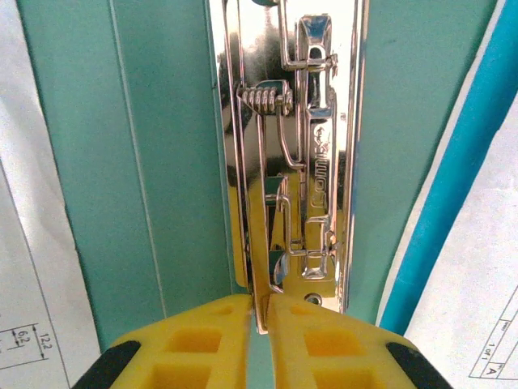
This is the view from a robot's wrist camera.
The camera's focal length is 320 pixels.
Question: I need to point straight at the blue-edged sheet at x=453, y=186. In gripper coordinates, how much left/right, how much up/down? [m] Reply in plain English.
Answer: To line the gripper up with the blue-edged sheet at x=453, y=186 in its own frame, it should move 0.053 m to the right and 0.035 m up.

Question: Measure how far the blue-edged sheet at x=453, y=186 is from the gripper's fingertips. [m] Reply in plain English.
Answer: Straight-line range from the fingertips to the blue-edged sheet at x=453, y=186: 0.064 m.

